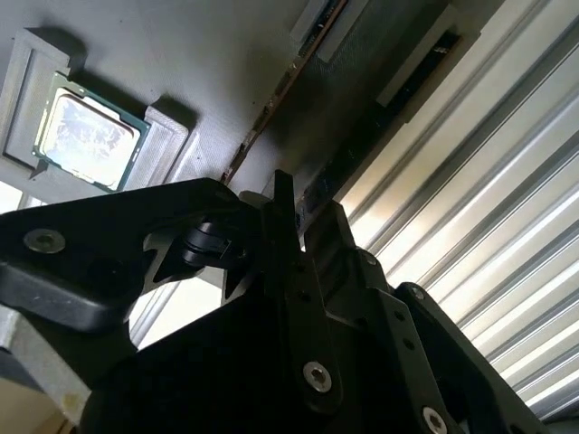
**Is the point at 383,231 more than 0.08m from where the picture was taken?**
Yes

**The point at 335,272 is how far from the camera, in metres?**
0.118m

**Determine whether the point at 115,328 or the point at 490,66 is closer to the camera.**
The point at 115,328

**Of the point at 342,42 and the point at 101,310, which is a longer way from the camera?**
The point at 342,42

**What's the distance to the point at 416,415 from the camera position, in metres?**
0.061m

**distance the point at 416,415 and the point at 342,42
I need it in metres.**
0.121m

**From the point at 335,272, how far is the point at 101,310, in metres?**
0.072m

